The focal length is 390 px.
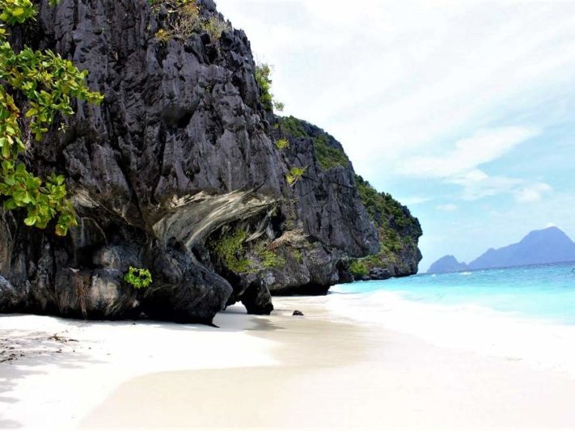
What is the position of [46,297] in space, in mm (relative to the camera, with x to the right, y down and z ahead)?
(-6203, 2101, 9978)

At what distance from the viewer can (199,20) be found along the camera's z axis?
12.6 meters

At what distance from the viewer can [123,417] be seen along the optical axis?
3831 millimetres

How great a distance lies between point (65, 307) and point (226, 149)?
587cm

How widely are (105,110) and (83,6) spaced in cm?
320

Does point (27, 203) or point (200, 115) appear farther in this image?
point (200, 115)

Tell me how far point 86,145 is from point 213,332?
5.76 meters

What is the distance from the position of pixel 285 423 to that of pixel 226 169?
7950mm

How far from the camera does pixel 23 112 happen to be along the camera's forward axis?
379 inches

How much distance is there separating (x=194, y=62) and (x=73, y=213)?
837 cm

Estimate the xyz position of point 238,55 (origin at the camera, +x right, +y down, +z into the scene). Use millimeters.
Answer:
(-1630, -5359, 13136)

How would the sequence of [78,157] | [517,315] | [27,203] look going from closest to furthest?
[27,203], [78,157], [517,315]

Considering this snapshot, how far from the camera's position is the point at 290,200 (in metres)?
21.1

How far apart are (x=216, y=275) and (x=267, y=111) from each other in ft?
23.1

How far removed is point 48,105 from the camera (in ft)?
15.0

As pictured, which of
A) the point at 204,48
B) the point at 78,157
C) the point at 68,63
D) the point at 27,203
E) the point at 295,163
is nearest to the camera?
the point at 27,203

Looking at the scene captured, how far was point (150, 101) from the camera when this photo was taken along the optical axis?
10.8m

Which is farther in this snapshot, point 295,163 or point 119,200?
point 295,163

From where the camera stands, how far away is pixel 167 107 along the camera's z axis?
10.8 metres

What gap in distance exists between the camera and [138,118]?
10.7 m

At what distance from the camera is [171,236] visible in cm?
1210

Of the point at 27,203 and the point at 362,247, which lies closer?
the point at 27,203

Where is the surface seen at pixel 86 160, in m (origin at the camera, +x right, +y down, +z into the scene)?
(-5.10, -1.40, 9.87)
